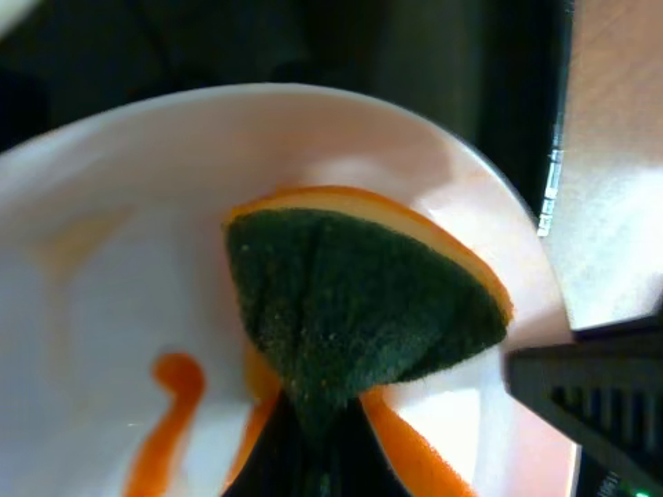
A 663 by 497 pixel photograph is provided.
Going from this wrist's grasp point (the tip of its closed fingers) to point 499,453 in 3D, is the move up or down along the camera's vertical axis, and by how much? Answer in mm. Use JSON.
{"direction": "down", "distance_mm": 36}

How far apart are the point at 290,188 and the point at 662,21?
0.269 metres

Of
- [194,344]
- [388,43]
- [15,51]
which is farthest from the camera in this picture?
[388,43]

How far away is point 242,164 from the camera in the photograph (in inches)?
3.28

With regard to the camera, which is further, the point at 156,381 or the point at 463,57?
the point at 463,57

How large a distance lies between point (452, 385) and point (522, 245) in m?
0.050

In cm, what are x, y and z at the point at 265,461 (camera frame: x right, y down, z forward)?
(-1.0, 3.1, 6.5)

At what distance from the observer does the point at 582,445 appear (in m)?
0.127

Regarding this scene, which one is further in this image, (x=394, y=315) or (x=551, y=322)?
(x=551, y=322)

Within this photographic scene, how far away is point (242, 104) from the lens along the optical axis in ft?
0.250

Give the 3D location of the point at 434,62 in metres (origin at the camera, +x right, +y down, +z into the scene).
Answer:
(0.030, -0.054, 0.130)

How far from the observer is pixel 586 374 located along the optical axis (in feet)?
0.398

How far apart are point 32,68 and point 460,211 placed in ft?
0.307

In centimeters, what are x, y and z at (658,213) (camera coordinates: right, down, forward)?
(22.3, -2.4, 30.8)

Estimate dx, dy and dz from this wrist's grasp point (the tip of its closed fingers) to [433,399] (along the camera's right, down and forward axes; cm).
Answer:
(3.4, 1.2, 4.1)

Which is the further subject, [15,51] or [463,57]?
[463,57]

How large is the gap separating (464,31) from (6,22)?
0.117 m

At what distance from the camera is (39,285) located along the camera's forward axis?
0.233 feet

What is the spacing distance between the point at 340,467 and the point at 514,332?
0.088 meters

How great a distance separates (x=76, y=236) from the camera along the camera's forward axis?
0.234 feet

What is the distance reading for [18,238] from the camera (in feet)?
0.215

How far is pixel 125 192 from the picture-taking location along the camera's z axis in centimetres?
7.2

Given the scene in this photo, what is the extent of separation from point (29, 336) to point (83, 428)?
0.82 inches

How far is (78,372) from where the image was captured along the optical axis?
7.8cm

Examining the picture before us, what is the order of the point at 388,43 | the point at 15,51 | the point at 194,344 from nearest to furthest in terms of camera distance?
the point at 15,51, the point at 194,344, the point at 388,43

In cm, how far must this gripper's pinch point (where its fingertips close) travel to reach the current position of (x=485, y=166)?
6.7

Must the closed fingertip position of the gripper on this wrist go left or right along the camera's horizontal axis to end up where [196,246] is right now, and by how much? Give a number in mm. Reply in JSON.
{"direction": "left", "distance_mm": 23}
